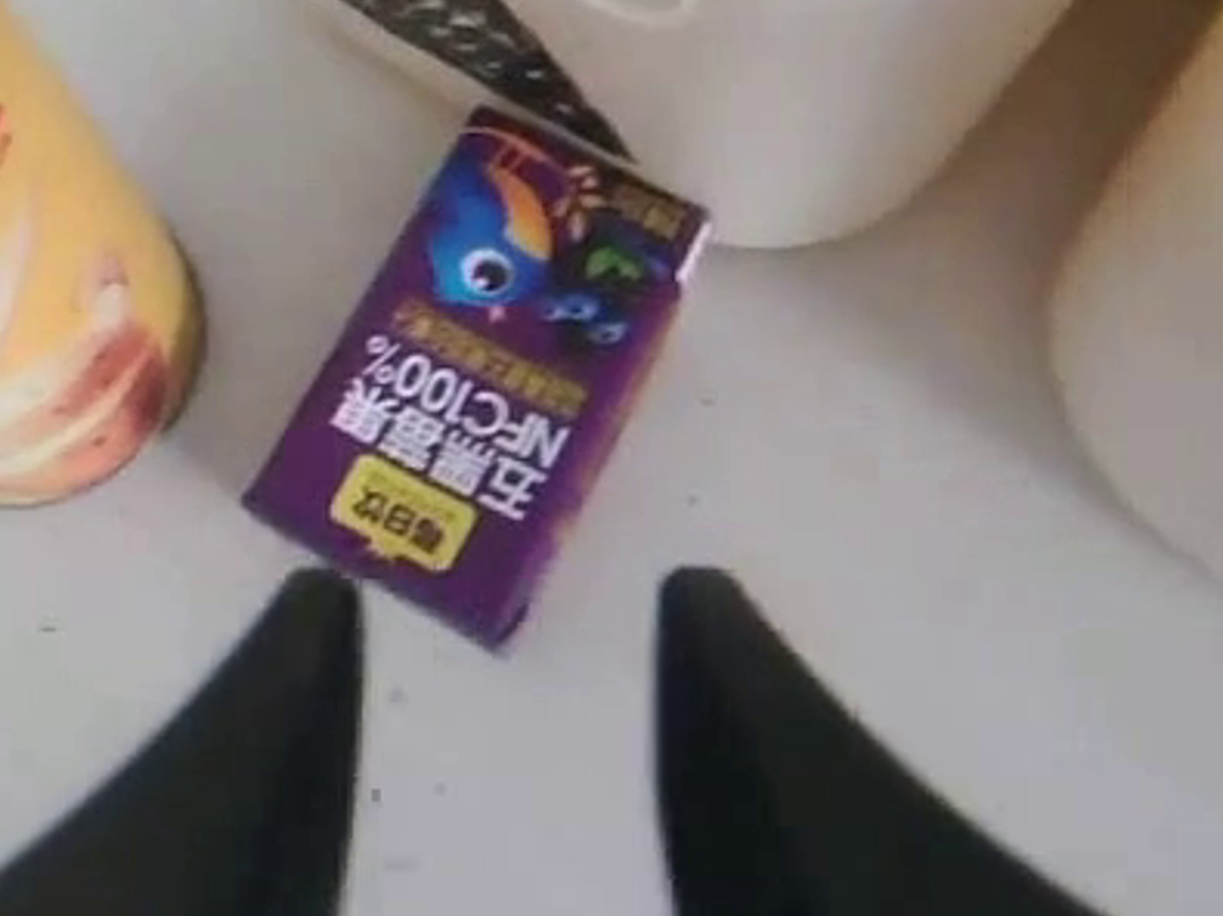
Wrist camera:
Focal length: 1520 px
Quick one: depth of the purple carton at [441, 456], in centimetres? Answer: 26
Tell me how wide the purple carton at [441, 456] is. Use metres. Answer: 0.05
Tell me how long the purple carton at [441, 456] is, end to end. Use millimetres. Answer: 85
